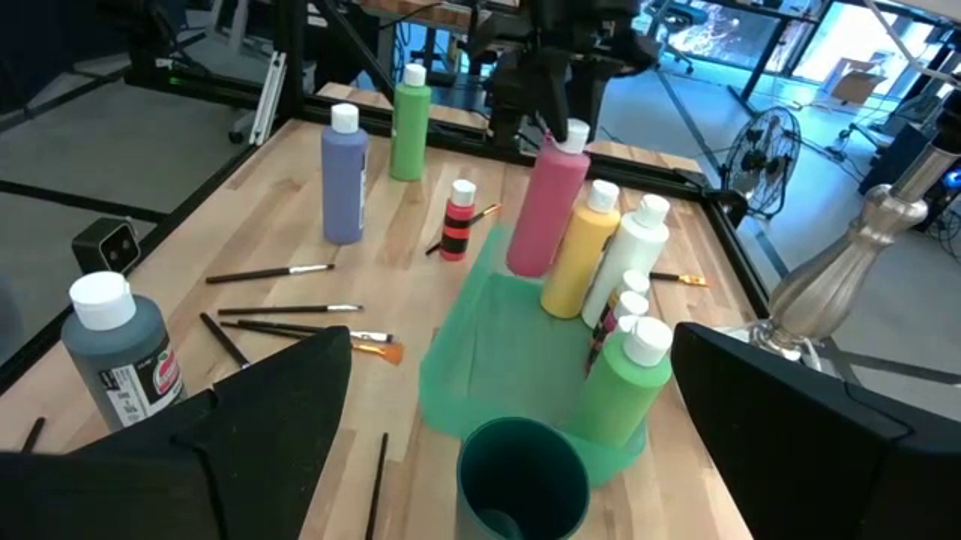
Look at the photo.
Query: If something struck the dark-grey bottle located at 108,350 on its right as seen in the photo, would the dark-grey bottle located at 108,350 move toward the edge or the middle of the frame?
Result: The edge
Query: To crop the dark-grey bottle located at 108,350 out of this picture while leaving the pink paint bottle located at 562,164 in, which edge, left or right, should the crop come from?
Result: Left
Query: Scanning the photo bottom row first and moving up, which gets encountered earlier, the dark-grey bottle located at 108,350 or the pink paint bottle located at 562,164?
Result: The dark-grey bottle
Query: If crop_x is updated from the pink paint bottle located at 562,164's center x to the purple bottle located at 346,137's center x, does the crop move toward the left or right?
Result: Left
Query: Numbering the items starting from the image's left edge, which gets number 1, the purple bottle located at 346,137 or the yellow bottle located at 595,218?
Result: The purple bottle
